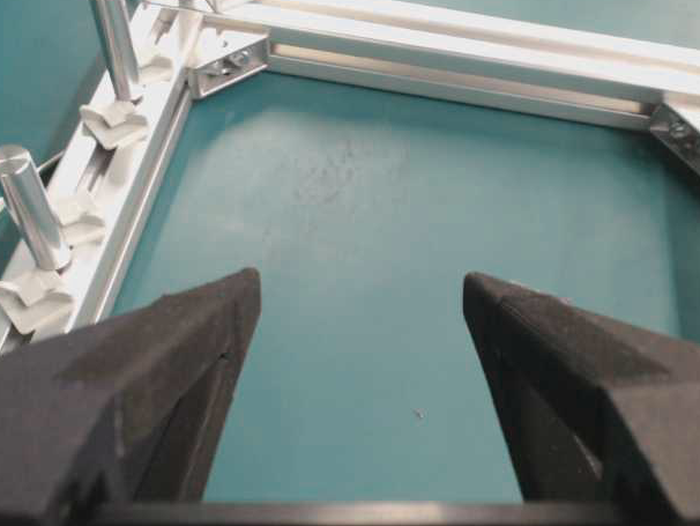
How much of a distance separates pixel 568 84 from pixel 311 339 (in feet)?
0.552

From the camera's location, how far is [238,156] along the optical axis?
32.1cm

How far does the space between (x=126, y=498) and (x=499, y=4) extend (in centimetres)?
36.3

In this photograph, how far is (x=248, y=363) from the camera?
268 mm

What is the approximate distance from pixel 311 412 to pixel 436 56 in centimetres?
17.1

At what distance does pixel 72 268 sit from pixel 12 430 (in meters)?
0.165

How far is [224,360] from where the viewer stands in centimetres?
14.3

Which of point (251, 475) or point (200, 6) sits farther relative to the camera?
point (200, 6)

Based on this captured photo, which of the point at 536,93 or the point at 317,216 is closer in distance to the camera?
the point at 317,216

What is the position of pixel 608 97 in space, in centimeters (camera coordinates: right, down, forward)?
(11.8, -7.6, 33.7)

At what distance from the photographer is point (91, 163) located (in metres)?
0.275

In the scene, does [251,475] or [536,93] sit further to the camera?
[536,93]

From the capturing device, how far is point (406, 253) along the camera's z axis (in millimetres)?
300

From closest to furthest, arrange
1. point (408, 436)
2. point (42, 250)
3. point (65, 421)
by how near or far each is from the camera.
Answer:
point (65, 421) < point (42, 250) < point (408, 436)

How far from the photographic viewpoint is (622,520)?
0.084 metres

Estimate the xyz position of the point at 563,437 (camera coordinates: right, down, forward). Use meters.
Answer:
(0.038, 0.031, 0.131)

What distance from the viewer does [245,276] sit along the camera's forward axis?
0.155 meters

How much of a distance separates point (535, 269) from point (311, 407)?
110 mm

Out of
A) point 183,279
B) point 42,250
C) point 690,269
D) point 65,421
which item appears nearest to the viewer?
point 65,421

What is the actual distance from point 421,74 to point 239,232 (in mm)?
117

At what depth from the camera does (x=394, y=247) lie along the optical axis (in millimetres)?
302

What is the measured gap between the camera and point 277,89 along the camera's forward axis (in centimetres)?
34.5

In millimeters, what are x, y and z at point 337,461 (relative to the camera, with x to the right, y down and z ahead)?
(-4, 68, 250)
